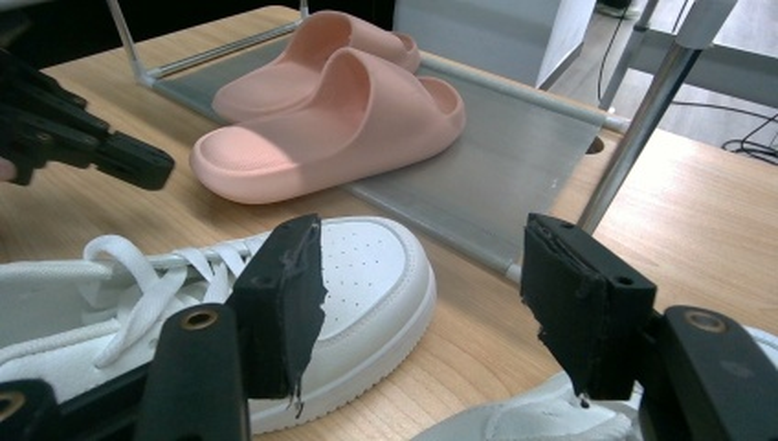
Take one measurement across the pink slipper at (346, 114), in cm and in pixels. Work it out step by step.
Real span ≈ 24.1 cm
Endpoints: (191, 159), (451, 85)
Apparent span = √((451 − 191)² + (159 − 85)²) = 270 px
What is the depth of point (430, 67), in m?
0.507
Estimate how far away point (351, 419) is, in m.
0.205
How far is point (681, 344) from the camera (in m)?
0.060
